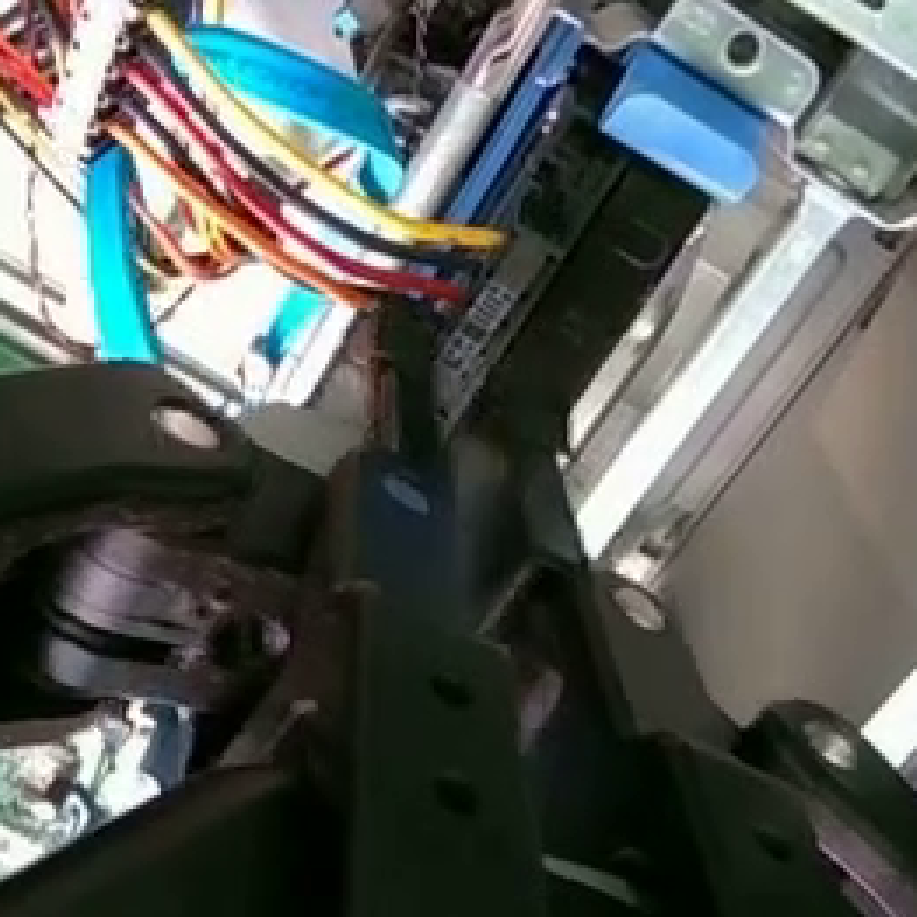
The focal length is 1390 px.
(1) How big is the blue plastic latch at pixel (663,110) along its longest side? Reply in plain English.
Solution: About 1.7 centimeters.
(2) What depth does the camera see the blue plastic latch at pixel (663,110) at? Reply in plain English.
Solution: Maybe 14.3 centimeters.
